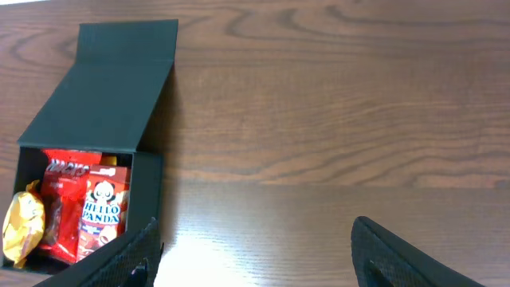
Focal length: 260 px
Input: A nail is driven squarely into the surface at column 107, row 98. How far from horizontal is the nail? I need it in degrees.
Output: About 64 deg
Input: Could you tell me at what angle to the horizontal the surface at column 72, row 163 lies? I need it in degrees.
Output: About 23 deg
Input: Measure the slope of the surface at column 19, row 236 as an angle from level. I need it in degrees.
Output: About 29 deg
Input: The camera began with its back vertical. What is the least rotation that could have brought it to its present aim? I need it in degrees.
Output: About 79 deg
